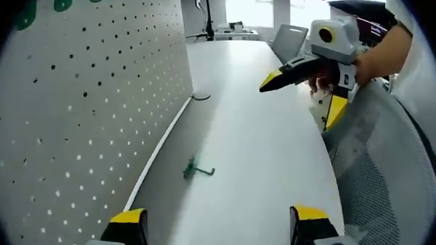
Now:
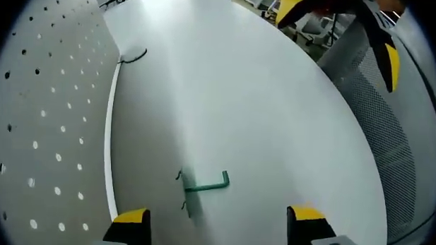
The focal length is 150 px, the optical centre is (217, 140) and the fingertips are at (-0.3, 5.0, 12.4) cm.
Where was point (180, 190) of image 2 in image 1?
[188, 165]
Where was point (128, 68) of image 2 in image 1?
[194, 103]
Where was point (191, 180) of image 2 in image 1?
[196, 164]
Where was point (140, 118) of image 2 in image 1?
[188, 132]
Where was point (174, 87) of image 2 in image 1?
[214, 124]
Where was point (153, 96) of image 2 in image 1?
[200, 125]
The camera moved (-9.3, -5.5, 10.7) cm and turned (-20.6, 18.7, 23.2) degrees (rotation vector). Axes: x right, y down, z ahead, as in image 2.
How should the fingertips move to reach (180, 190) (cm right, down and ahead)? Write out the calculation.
Same point in image 1: (188, 165)
Lens distortion: small
Without the rotation = (188, 165) rotated by (20.6, -18.7, -23.2) degrees = (136, 133)
Parallax in y = 133 - 190 = -57 px
Pixels from centre = 133 - 140 = -7 px
Depth = (focal length · move down - pixels from centre · move ahead) / parallax = (150 · (-5.5) - (-7) · 10.7) / (-57) = (-825 - (-74.9)) / (-57) = -750.1 / (-57) = 13.2 cm
Right of the camera ≈ -3.5 cm
Down from the camera ≈ 4.6 cm
From the fingertips = (right, down, depth) - fingertips = (-3.5, 4.6, 13.2) - (-0.3, 5.0, 12.4) = (-3.2, -0.4, 0.8) cm
Between the fingers? maybe
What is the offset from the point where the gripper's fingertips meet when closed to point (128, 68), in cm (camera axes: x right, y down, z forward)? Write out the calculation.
Same point in image 1: (194, 103)
Lens distortion: too large to triangulate
Estimated depth ≈ 20.6 cm
Right of the camera ≈ -15.6 cm
Down from the camera ≈ -12.7 cm
From the fingertips = (right, down, depth) - fingertips = (-15.6, -12.7, 20.6) - (-0.3, 5.0, 12.4) = (-15.3, -17.7, 8.2) cm
Between the fingers? no
